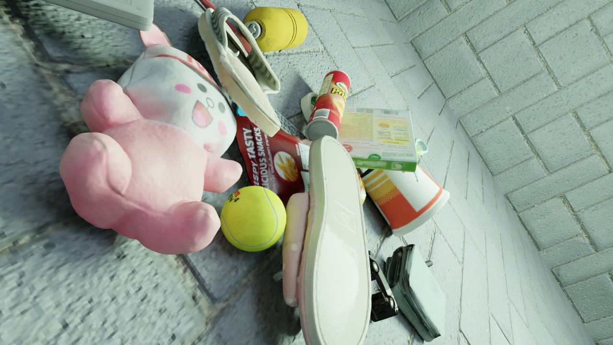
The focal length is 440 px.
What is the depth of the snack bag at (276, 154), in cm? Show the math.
Opposite edges: (236, 116), (307, 190)
Real span across the line of sight ≈ 13.6 cm
Span in the image = √((307 − 236)² + (190 − 116)²) = 103 px
Distance from the camera = focal length × real span ÷ span in the image = 440 × 13.6 ÷ 103 = 58.1 cm
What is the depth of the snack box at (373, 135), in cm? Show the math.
Opposite edges: (337, 139), (414, 139)
Real span across the line of sight ≈ 13.1 cm
Span in the image = 414 − 337 = 77 px
Distance from the camera = focal length × real span ÷ span in the image = 440 × 13.1 ÷ 77 = 74.9 cm
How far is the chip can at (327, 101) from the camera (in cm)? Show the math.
Opposite edges: (336, 70), (320, 138)
Real span across the line of sight ≈ 11.7 cm
Span in the image = √((336 − 320)² + (138 − 70)²) = 70 px
Distance from the camera = focal length × real span ÷ span in the image = 440 × 11.7 ÷ 70 = 73.5 cm
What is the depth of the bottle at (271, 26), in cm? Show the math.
Opposite edges: (243, 22), (307, 22)
Real span across the line of sight ≈ 10.7 cm
Span in the image = 307 − 243 = 64 px
Distance from the camera = focal length × real span ÷ span in the image = 440 × 10.7 ÷ 64 = 73.6 cm
